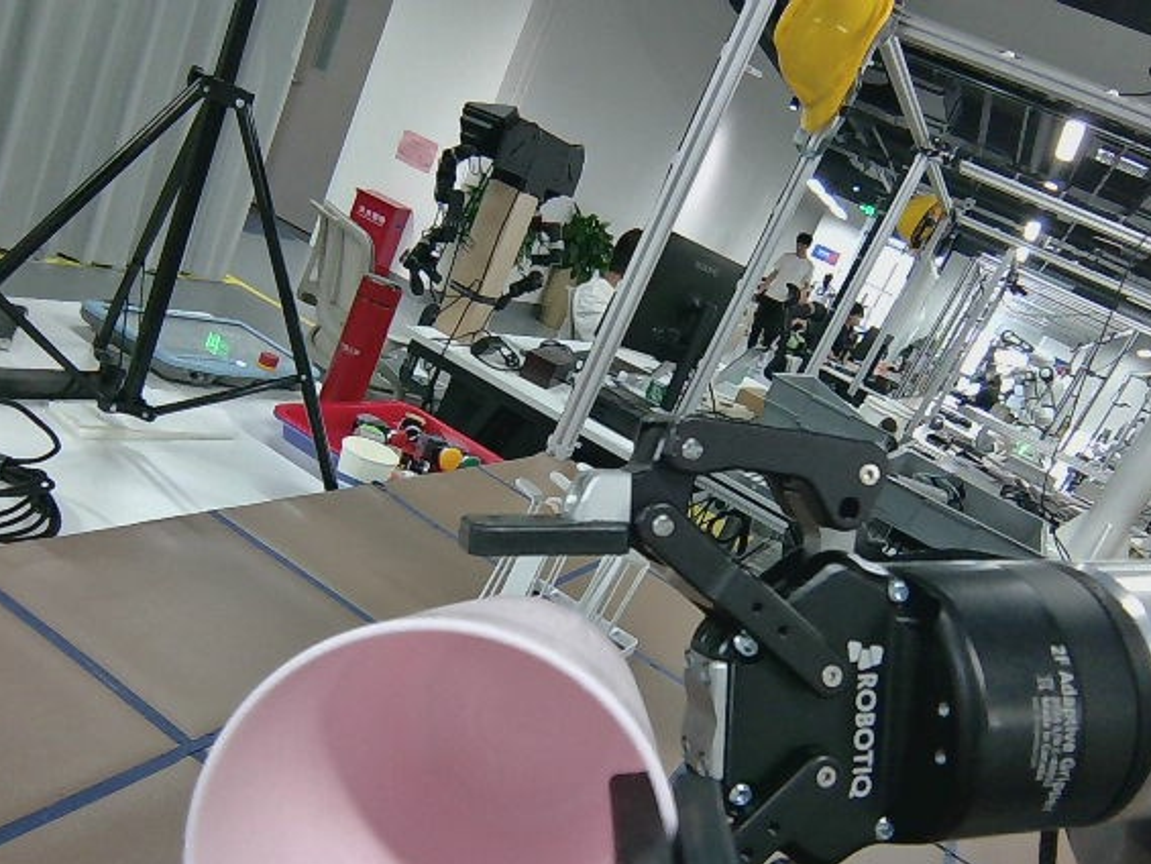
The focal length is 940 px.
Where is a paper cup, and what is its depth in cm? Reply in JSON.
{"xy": [418, 773], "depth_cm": 21.3}
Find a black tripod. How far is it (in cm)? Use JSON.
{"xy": [115, 386], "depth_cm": 115.8}
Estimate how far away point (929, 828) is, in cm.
23.6
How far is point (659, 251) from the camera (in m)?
1.411
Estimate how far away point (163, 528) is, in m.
0.806
